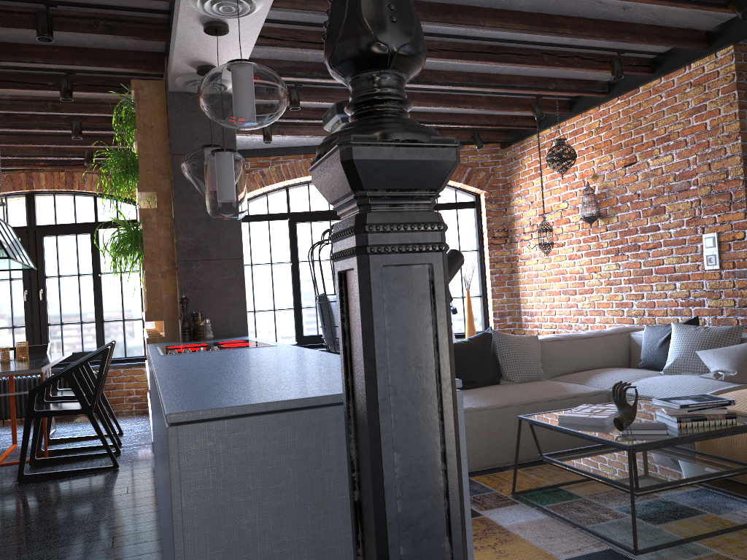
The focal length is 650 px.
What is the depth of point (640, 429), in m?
2.646
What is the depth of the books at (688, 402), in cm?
277.9
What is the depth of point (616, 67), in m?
4.708
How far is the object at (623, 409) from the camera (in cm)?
256.1
